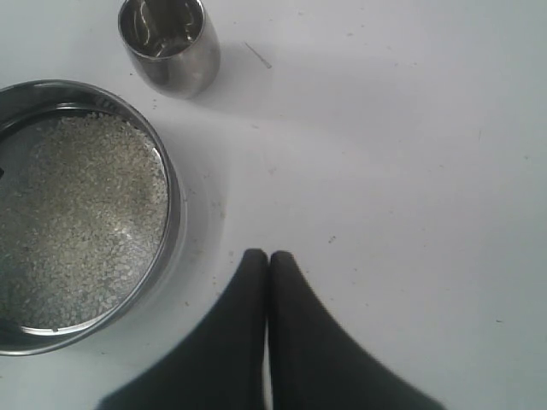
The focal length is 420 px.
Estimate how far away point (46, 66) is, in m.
0.438
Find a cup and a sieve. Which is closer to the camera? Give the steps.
Cup: at (168, 38), depth: about 40.5 cm
Sieve: at (176, 213), depth: about 36.7 cm
Compare the depths: 36.7 < 40.5
Closer to the camera: sieve
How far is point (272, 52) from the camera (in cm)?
43.0
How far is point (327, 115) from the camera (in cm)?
40.6
